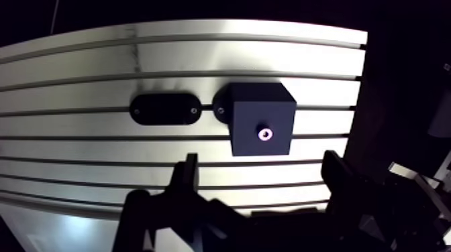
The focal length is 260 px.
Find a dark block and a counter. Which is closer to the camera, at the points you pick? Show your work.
Dark block: pixel (258, 111), depth: about 29.5 cm
Counter: pixel (80, 61), depth: about 32.7 cm
Comparison: 29.5 < 32.7
Closer to the camera: dark block
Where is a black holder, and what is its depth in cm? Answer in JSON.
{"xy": [164, 109], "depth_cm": 35.0}
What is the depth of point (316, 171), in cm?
42.6
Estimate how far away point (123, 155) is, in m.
0.403
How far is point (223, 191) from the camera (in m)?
0.442
